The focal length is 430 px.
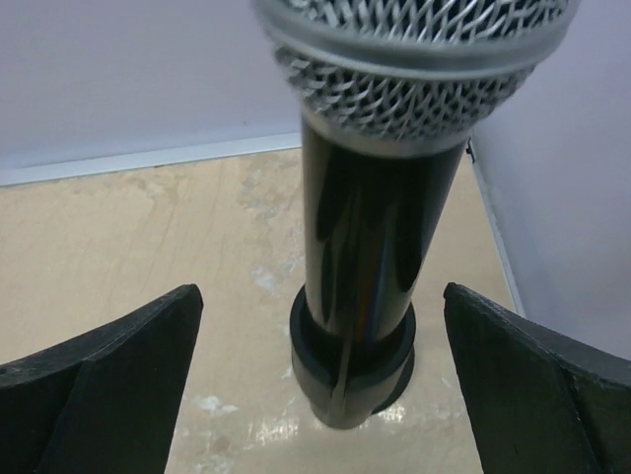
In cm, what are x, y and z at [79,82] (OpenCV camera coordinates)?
(-22.3, -14.5, 40.7)

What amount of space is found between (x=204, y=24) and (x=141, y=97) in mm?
107

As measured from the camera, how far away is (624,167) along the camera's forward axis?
0.929 feet

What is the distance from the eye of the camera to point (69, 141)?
471 mm

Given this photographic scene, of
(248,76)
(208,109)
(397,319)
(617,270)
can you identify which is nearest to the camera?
(397,319)

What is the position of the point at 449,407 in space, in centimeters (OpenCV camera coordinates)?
(11.6, 14.8, 36.6)

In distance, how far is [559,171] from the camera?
1.182 ft

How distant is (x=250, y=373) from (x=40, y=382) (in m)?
0.337

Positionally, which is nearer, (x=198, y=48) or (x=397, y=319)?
(x=397, y=319)

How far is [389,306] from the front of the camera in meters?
0.125

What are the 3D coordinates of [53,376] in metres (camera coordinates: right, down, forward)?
(-0.043, 0.023, 0.070)

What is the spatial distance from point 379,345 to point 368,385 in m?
0.017

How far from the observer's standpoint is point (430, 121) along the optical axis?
0.065 m

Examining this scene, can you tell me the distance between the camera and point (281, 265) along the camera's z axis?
1.411ft

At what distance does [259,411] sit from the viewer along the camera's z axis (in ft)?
1.230

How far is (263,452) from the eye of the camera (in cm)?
36.1

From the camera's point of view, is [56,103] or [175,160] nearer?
[56,103]

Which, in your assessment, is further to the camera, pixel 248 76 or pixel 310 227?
pixel 248 76

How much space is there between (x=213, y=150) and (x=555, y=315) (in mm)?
390

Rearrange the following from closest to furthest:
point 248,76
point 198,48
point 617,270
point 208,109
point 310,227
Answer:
point 310,227 < point 617,270 < point 198,48 < point 248,76 < point 208,109

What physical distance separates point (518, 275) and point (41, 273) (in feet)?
1.587

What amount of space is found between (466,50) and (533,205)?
0.401 m

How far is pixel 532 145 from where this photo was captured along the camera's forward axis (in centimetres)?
39.8
